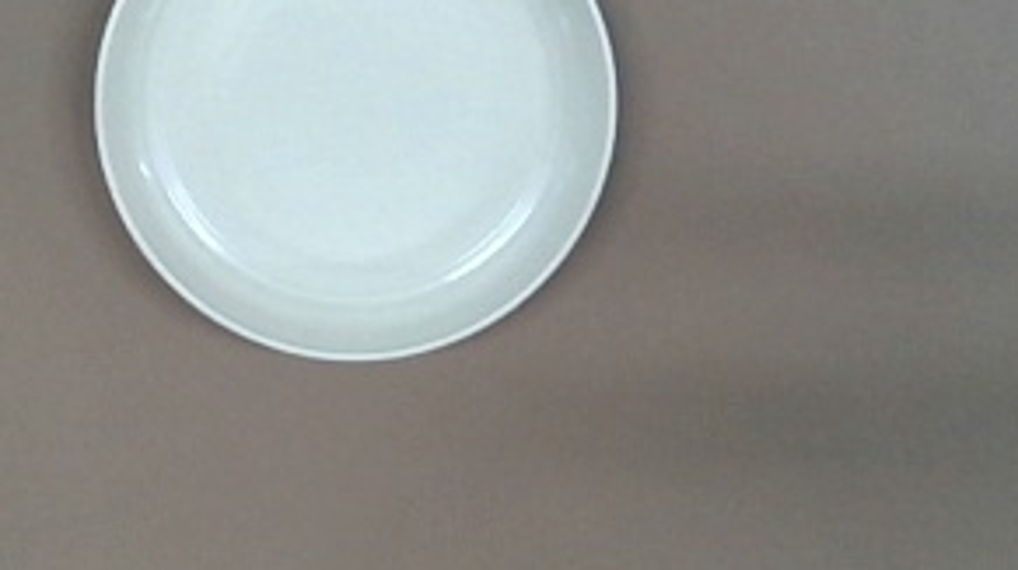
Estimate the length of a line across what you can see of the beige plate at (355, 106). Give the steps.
True span ≈ 19.9 cm
Edge pixels: (96, 104), (617, 104)
Span in the image = 617 - 96 = 521 px
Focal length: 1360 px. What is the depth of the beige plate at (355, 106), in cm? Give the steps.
Depth = focal length × true span / span in the image = 1360 × 19.9 / 521 = 51.9 cm
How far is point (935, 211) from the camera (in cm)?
55.0
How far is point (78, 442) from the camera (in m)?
0.578
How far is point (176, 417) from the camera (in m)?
0.574
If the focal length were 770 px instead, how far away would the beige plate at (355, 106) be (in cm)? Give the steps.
Depth = focal length × true span / span in the image = 770 × 19.9 / 521 = 29.4 cm
